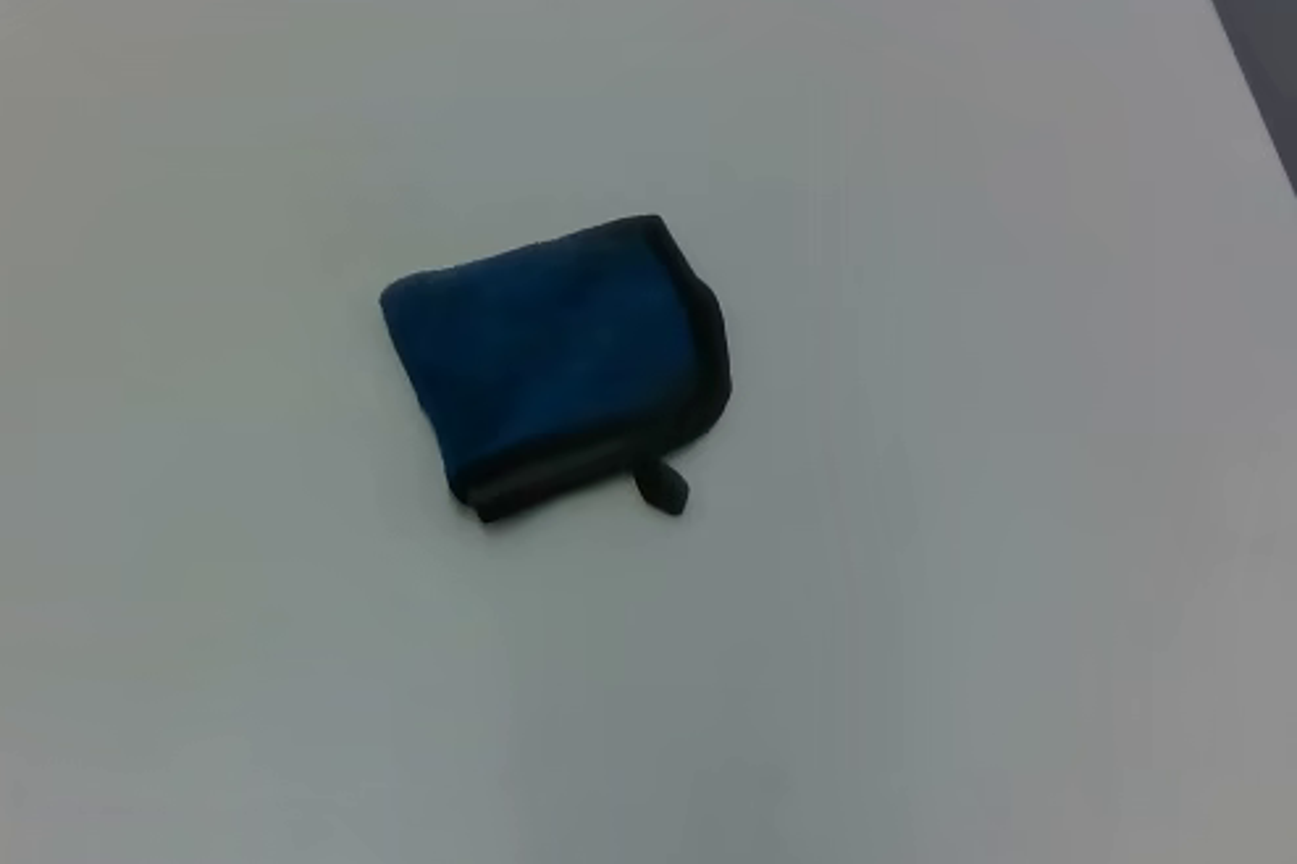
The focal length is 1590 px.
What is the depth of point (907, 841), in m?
0.49
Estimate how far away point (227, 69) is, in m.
0.69
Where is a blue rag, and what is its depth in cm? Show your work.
Pixel: (565, 361)
Opposite edges: (432, 424), (726, 346)
Apparent size = √((726 − 432)² + (424 − 346)²) = 304 px
True size ≈ 11.2 cm
Depth = focal length × true size / apparent size = 1590 × 11.2 / 304 = 58.6 cm
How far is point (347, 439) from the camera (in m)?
0.58
